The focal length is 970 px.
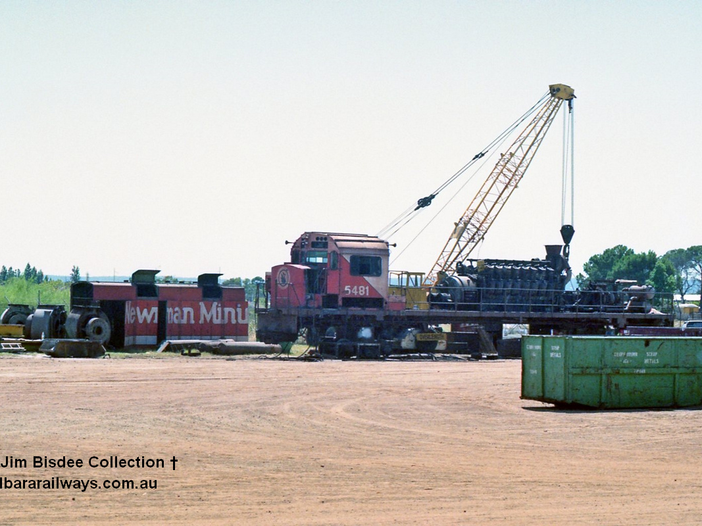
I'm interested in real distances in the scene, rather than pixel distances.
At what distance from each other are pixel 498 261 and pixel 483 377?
1435 centimetres

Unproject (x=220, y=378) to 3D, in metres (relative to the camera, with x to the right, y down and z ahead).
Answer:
(-3.50, 3.10, 26.03)

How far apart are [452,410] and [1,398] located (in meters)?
9.46

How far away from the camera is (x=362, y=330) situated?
1465 inches

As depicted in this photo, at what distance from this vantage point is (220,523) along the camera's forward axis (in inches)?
391

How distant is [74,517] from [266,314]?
92.5 feet

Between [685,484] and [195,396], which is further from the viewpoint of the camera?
[195,396]

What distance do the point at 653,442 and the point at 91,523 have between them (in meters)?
10.1

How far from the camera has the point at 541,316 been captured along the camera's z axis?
41.5 m

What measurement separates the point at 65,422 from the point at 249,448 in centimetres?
413

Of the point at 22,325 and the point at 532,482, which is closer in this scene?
the point at 532,482

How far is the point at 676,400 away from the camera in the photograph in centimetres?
2144

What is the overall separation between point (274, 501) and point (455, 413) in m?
9.59

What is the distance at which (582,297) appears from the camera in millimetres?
44170

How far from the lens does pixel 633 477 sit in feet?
41.7

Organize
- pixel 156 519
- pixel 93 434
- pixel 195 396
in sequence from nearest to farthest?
1. pixel 156 519
2. pixel 93 434
3. pixel 195 396

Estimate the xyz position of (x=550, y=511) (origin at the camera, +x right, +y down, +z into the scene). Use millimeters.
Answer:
(2204, 2746, 10645)

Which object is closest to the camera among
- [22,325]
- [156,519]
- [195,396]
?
[156,519]

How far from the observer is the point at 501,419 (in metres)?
19.3

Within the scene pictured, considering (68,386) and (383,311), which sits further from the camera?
(383,311)

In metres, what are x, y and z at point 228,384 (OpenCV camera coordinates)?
(-3.06, 3.06, 24.29)

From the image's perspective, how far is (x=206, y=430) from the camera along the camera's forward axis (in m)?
16.5

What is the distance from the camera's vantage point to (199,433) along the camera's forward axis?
16.1 meters
